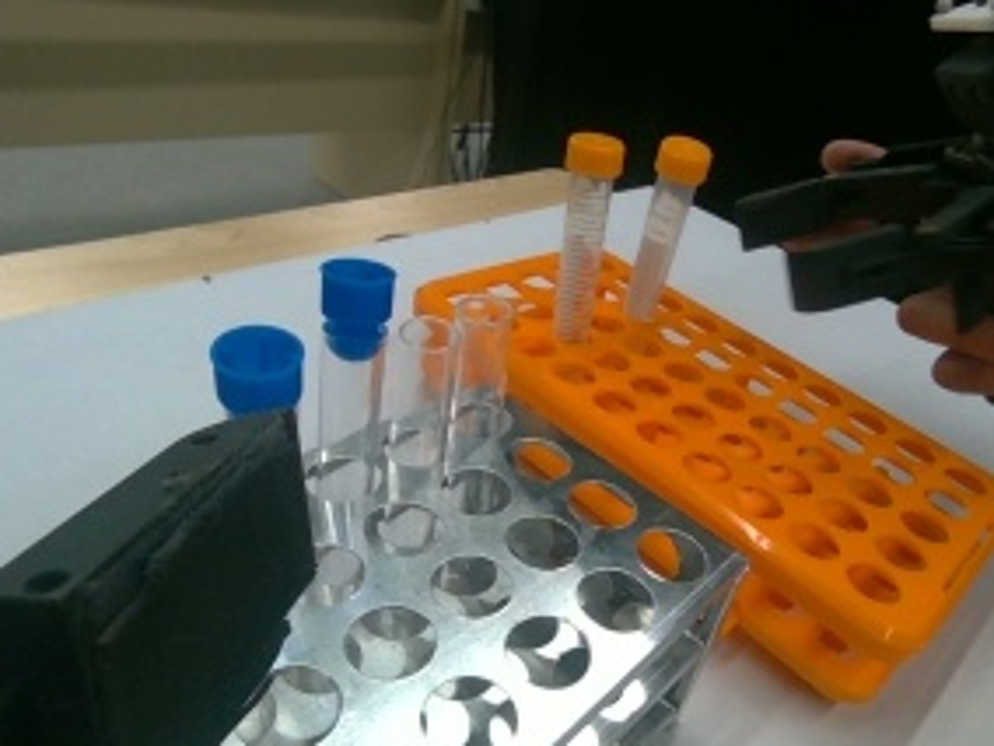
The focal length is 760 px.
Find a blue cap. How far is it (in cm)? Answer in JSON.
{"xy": [253, 351], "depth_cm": 14.6}
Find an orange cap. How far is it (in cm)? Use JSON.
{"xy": [593, 148], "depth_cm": 27.9}
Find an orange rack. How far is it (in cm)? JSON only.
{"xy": [866, 520], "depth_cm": 26.6}
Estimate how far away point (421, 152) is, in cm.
185.8
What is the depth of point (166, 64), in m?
1.392
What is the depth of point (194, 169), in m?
2.110
